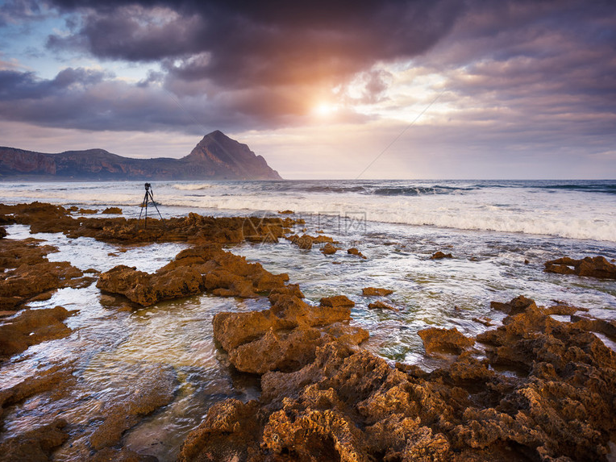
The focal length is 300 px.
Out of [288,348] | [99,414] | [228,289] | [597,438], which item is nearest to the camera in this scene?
[597,438]

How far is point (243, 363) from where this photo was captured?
3.45 m

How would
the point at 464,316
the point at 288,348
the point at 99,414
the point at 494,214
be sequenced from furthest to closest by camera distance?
the point at 494,214 > the point at 464,316 > the point at 288,348 > the point at 99,414

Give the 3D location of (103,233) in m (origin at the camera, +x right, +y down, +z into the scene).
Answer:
(-7.89, 0.10, 11.58)

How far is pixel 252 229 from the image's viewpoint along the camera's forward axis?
1305cm

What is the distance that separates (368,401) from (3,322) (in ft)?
18.3

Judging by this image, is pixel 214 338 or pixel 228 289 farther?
pixel 228 289

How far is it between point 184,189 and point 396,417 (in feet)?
185

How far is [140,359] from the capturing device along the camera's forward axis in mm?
3647

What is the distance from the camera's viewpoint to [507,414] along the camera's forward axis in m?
2.33

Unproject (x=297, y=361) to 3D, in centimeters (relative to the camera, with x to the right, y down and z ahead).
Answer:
(-13, 151, 349)

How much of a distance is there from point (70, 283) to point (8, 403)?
403 cm

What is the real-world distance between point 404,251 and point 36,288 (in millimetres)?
9275

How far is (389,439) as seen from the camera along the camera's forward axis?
2048 mm

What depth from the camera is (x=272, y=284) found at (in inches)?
252

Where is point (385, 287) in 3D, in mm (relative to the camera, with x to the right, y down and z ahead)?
(1629, 1200, 6411)

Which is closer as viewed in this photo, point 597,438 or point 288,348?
point 597,438

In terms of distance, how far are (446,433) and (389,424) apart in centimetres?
39

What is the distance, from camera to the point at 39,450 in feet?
7.28

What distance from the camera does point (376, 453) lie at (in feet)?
6.61

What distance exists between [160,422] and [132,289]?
3431 mm

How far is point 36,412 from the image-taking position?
275cm

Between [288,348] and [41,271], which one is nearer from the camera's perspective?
[288,348]
